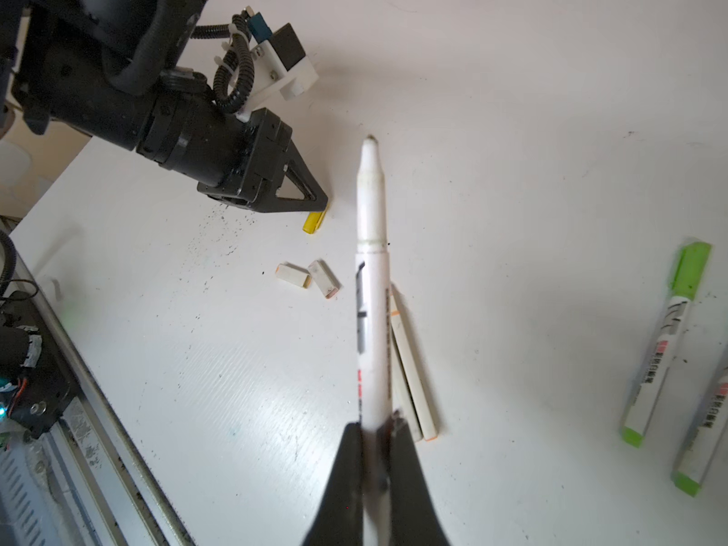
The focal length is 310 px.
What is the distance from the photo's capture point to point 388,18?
15.48 inches

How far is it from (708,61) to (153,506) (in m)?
0.617

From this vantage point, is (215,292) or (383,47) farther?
(383,47)

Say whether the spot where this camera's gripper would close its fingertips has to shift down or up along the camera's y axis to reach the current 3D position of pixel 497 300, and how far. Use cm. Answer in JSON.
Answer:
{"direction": "up", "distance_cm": 2.8}

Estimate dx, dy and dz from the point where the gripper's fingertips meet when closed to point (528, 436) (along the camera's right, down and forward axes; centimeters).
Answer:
(11.5, 6.0, 11.9)

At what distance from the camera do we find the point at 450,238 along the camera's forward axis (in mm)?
277

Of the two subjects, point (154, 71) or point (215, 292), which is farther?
point (215, 292)

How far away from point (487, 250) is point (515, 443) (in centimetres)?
14.0

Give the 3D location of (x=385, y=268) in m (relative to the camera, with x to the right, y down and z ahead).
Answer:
(0.006, -0.001, 0.085)

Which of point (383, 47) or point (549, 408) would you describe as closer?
point (549, 408)

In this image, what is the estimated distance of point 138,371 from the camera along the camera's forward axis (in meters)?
0.341

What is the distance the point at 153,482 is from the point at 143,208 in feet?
1.023

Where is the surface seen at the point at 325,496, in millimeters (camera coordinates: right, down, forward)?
(-8, 44, 66)

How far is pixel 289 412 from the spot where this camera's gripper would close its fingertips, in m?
0.203

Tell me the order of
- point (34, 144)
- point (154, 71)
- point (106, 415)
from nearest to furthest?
point (154, 71), point (106, 415), point (34, 144)

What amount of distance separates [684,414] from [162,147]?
0.382 m

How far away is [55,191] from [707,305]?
803mm

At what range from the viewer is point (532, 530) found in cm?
20.0

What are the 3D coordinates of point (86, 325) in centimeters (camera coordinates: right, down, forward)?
(-33.9, 6.0, 38.7)

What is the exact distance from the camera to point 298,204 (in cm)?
28.9

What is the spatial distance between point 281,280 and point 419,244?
145mm

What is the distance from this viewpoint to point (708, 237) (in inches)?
8.50

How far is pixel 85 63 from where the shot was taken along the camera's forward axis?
0.175 meters

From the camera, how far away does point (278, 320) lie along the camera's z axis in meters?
0.306

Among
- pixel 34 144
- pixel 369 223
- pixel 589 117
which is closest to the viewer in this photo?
pixel 369 223

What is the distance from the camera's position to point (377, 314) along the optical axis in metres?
0.083

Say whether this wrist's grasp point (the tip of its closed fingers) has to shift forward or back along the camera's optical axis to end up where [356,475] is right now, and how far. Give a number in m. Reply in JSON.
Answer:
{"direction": "back", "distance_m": 0.024}
